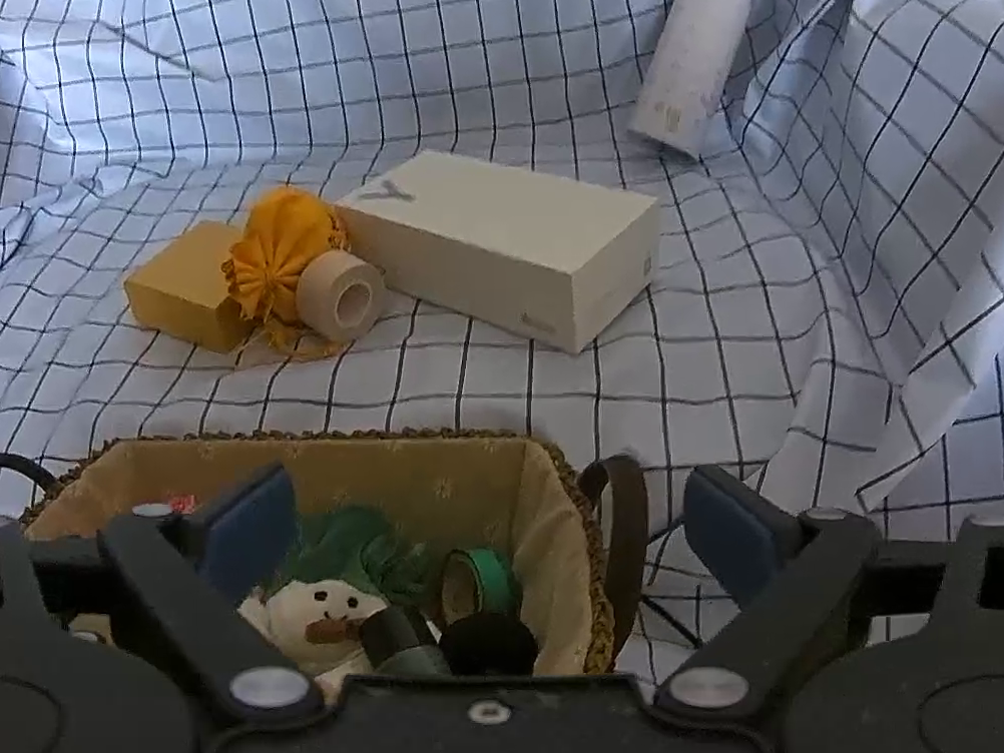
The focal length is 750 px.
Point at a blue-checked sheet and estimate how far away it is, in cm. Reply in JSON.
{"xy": [889, 315], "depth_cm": 37.1}
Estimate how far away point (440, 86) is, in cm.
65.6
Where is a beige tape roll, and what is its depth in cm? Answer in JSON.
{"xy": [338, 288], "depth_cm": 40.7}
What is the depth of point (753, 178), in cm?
54.2
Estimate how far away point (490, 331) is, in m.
0.411
